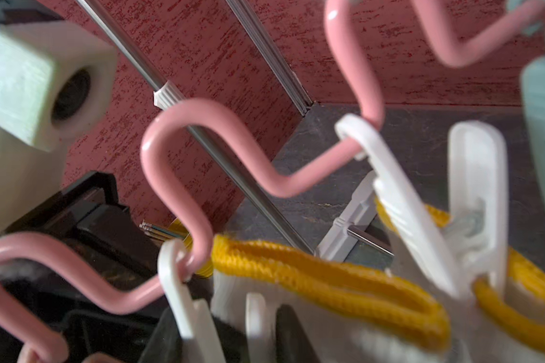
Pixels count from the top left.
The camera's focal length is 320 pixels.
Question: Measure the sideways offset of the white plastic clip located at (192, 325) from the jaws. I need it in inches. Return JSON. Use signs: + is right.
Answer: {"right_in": -0.4}

